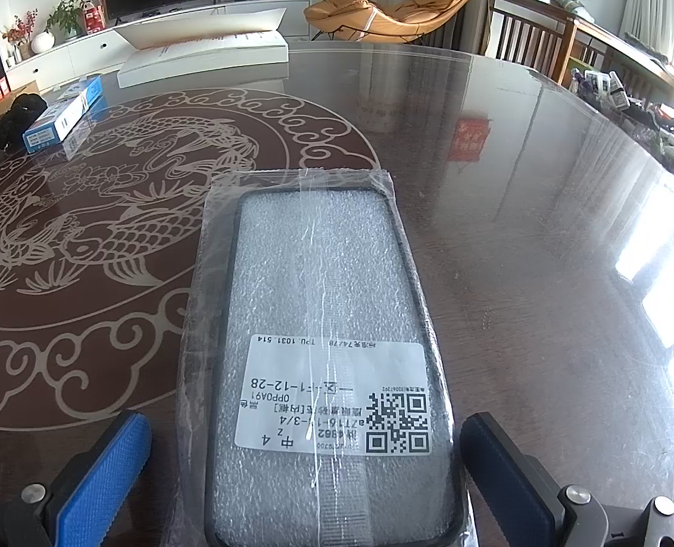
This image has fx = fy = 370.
Q: From this vantage point, how far off is the table seen at <564, 233>? Tell me briefly.
A: Its depth is about 8.1 inches.
Q: Estimate how far from the lens the blue box is. Tell me briefly.
A: Around 10.1 inches.
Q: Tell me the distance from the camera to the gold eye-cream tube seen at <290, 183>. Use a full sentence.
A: This image doesn't seem to have a gold eye-cream tube in it.
Q: How far apart are the bagged phone case seen at <327, 365> and the surface at <387, 412> in real space, point to point? Tell me briefly.
A: About 0.9 inches, straight-line.
